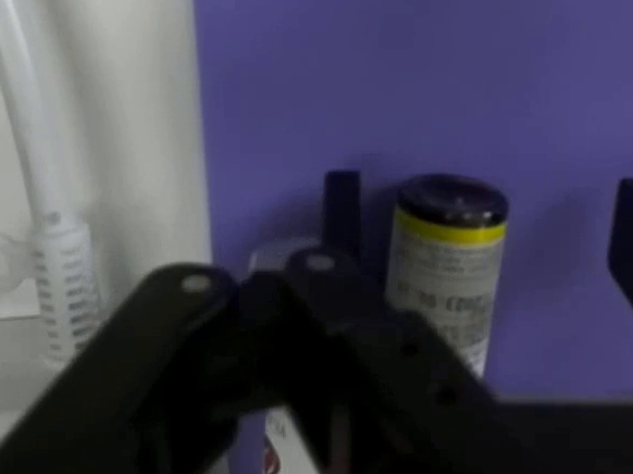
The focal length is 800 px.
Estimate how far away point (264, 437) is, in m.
0.20
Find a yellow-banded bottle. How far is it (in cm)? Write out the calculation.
Pixel: (447, 278)
Opposite edges: (387, 263), (498, 280)
Size in the image = √((498 - 387)² + (280 - 263)²) = 112 px
Real size ≈ 2.4 cm
Distance = focal length × real size / size in the image = 800 × 2.4 / 112 = 17.1 cm
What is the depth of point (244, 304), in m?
0.12
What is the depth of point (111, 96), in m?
0.18
